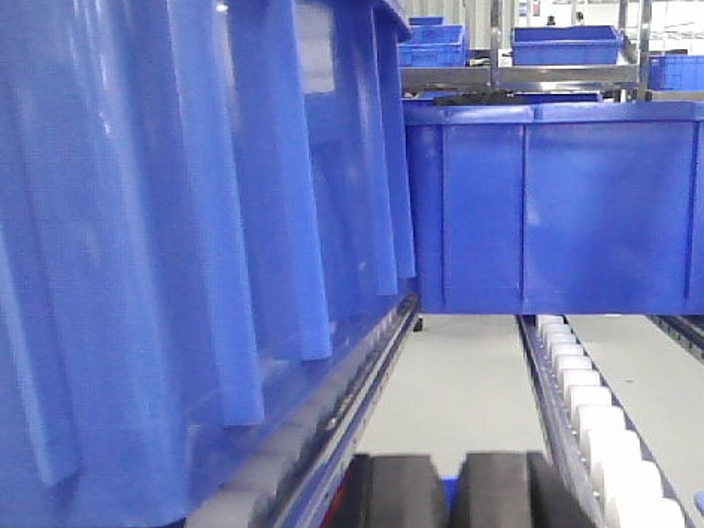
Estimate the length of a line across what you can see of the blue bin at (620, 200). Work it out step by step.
True span ≈ 16.9 cm
Endpoints: (620, 105), (620, 312)
Span in the image = 312 − 105 = 207 px
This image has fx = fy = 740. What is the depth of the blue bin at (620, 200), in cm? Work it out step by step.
Depth = focal length × true span / span in the image = 740 × 16.9 / 207 = 60.4 cm
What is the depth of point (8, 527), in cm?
20.0
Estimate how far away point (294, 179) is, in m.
0.271
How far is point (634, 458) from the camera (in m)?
0.356
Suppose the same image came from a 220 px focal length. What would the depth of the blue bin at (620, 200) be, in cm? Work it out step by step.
Depth = focal length × true span / span in the image = 220 × 16.9 / 207 = 18.0 cm
